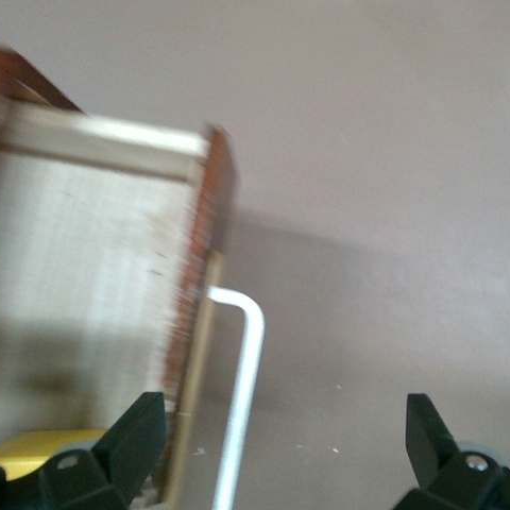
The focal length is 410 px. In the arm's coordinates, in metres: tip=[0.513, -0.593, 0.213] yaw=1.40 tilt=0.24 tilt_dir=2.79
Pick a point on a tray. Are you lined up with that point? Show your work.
Tray: pixel (85, 266)
Spot straight below the gripper: (291, 361)
Error right in the picture ≈ -0.125 m
Error up in the picture ≈ 0.073 m
Picture right, in the arm's axes = (cos(yaw), sin(yaw)) = (cos(1.40), sin(1.40)) = (0.170, 0.985)
Picture up, in the arm's axes = (-sin(yaw), cos(yaw)) = (-0.985, 0.170)
Move = error right × picture right + error up × picture up = -0.125 × (0.170, 0.985) + 0.073 × (-0.985, 0.170) = (-0.093, -0.111) m
Goal = tip + move = (0.513, -0.593) + (-0.093, -0.111) = (0.420, -0.704) m
Distance to move = √((-0.093)² + (-0.111)²) = 0.145 m
Lined up (within 0.02 m)? 0.145 ≥ 0.02, so no
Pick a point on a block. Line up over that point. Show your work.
Block: pixel (32, 446)
Spot straight below the gripper: (291, 361)
Error right in the picture ≈ -0.135 m
Error up in the picture ≈ -0.026 m
Picture right, in the arm's axes = (cos(yaw), sin(yaw)) = (cos(1.40), sin(1.40)) = (0.170, 0.985)
Picture up, in the arm's axes = (-sin(yaw), cos(yaw)) = (-0.985, 0.170)
Move = error right × picture right + error up × picture up = -0.135 × (0.170, 0.985) + (-0.026) × (-0.985, 0.170) = (0.003, -0.137) m
Goal = tip + move = (0.513, -0.593) + (0.003, -0.137) = (0.516, -0.730) m
Distance to move = √(0.003² + (-0.137)²) = 0.137 m
Lined up already (within 0.02 m)? 0.137 ≥ 0.02, so no
